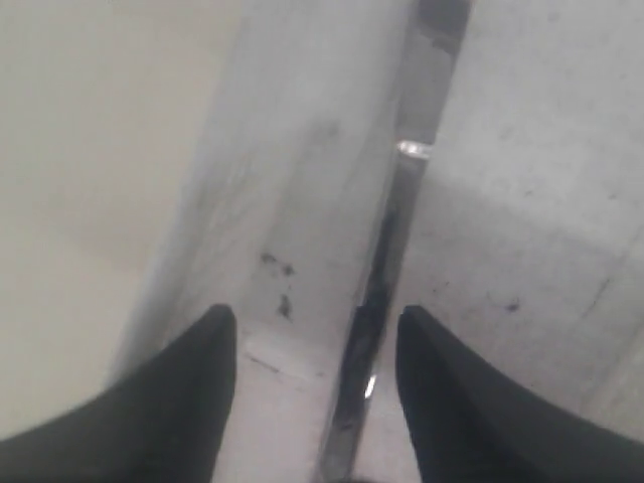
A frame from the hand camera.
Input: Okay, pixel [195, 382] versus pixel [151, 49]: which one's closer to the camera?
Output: Pixel [195, 382]
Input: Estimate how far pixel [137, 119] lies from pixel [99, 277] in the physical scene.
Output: 75 mm
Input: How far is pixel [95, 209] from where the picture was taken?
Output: 223 mm
